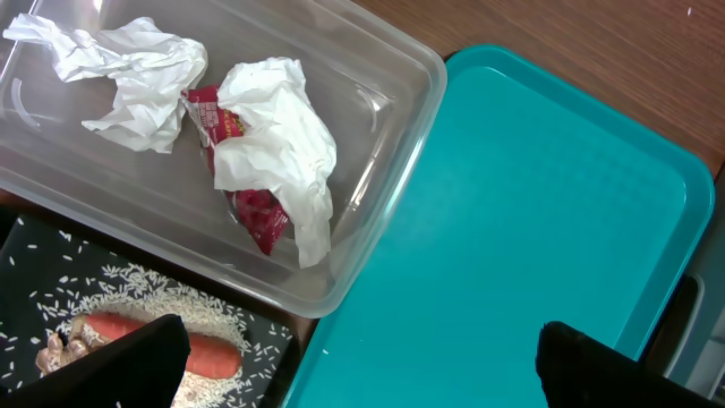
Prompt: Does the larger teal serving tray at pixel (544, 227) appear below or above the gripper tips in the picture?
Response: above

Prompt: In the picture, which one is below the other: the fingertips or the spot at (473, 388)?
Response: the spot at (473, 388)

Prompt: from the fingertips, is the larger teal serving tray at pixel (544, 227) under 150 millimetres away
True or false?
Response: false

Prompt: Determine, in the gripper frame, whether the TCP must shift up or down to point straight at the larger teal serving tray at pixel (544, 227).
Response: down

